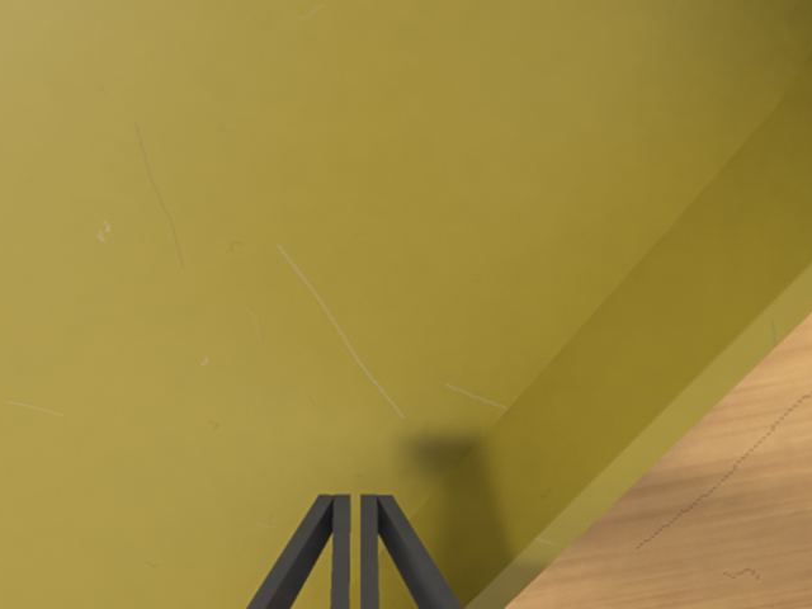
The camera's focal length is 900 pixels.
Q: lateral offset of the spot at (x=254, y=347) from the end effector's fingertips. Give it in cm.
The horizontal offset in the image from the tool tip to the spot at (x=254, y=347) is 1.2cm left.
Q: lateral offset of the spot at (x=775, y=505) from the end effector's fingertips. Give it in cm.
The horizontal offset in the image from the tool tip to the spot at (x=775, y=505) is 5.7cm right.
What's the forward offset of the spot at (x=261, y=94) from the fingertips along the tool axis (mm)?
Along the tool axis, the spot at (x=261, y=94) sits beyond the tool tip by 15mm.
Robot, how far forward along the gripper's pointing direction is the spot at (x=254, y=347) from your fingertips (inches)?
For the fingertips to be even with the spot at (x=254, y=347), the arm must advance 0.6in.
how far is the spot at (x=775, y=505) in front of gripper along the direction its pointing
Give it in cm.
The spot at (x=775, y=505) lies ahead of the gripper tips, along the gripper axis, by 1.6cm.
